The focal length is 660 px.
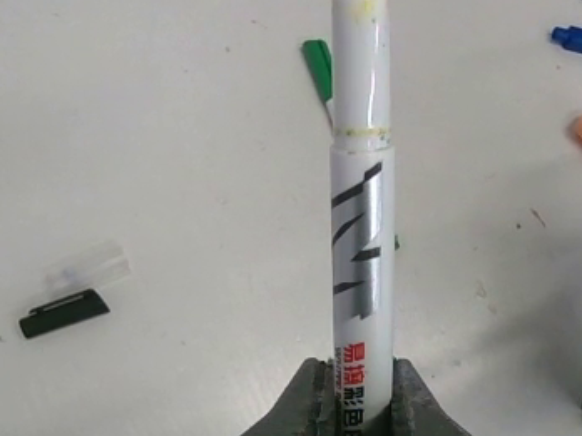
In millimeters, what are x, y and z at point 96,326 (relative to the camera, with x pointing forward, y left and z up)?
(348, 100, -57)

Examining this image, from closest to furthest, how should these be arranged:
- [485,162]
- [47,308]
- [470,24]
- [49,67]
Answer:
[47,308] < [49,67] < [485,162] < [470,24]

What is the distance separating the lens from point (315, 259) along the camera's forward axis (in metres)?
0.380

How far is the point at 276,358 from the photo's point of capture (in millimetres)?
357

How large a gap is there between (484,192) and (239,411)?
20.4 cm

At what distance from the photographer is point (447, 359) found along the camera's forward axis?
1.220 feet

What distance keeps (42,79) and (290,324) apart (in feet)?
0.634

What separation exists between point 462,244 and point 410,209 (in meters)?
0.039

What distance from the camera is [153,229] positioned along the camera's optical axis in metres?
0.370

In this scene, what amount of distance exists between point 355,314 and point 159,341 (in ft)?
0.863

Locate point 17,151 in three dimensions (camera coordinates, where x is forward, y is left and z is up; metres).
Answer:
(0.373, 0.145, 0.034)

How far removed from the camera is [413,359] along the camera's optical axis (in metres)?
0.368

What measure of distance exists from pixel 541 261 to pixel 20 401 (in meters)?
0.308

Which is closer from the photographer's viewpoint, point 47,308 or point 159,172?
point 47,308

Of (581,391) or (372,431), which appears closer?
(372,431)

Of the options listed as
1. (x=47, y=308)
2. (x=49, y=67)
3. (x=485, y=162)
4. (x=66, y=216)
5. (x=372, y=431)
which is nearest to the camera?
(x=372, y=431)

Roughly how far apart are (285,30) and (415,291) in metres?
0.182

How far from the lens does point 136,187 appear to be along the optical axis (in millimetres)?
377

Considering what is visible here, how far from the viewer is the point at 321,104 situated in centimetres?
41.4

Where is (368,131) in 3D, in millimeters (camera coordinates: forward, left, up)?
(97, -11, 12)

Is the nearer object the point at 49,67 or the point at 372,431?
the point at 372,431

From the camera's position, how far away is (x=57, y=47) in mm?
397

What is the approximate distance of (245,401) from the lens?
346 mm
